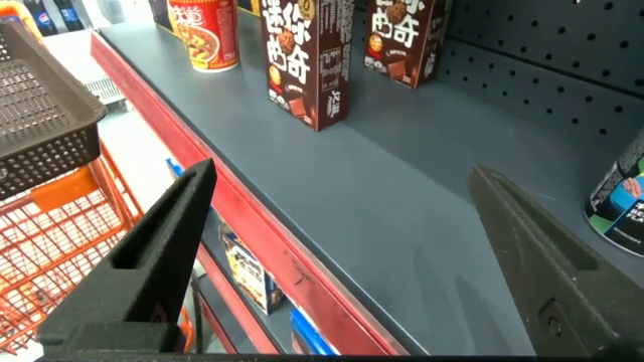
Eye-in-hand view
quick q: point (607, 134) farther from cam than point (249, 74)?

Nope

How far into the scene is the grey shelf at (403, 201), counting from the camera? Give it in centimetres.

29.2 centimeters

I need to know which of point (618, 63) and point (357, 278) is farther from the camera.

Point (618, 63)

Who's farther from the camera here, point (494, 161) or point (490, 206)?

Point (494, 161)

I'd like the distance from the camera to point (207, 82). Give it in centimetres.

44.1 centimeters

